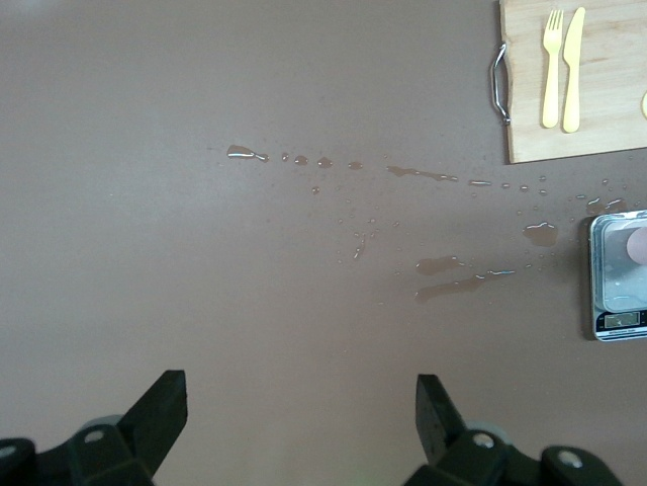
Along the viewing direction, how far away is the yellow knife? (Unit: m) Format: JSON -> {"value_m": 0.564}
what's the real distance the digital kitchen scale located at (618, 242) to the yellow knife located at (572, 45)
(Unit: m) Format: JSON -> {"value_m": 0.297}
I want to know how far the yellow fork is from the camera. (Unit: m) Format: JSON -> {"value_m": 0.562}
